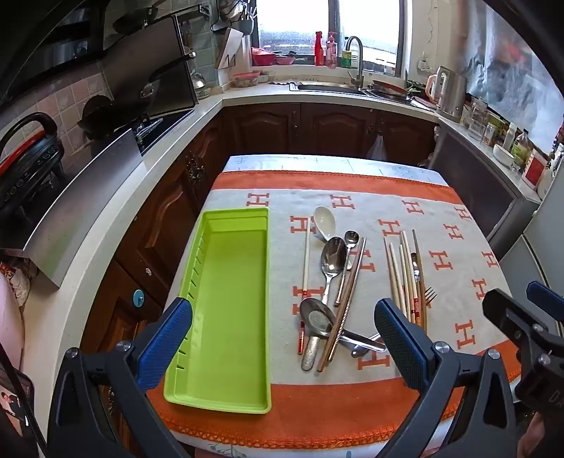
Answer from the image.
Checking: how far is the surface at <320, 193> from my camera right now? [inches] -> 18.1 inches
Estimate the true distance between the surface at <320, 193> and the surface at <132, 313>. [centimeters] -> 47.3 centimeters
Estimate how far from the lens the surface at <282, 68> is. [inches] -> 43.2 inches
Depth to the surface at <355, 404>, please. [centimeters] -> 19.6 centimeters
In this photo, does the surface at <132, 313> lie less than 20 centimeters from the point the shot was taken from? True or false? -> false
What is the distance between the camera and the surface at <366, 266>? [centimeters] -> 33.2 centimeters
